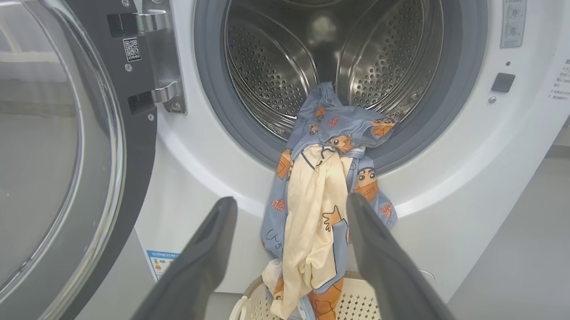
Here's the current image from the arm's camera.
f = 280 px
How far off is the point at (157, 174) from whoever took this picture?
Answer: It's roughly 39.5 centimeters from the lens.
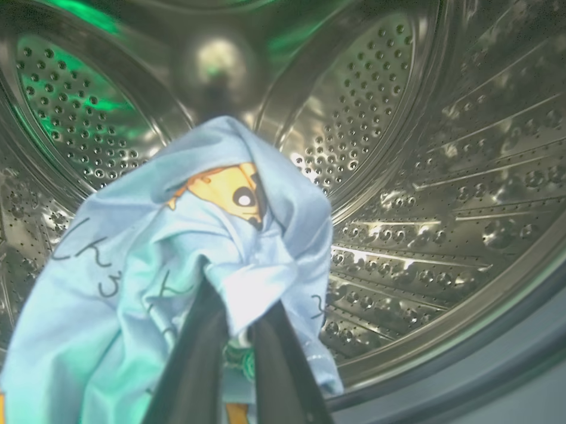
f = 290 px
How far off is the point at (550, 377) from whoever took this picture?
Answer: It's roughly 12.0 centimeters from the lens.
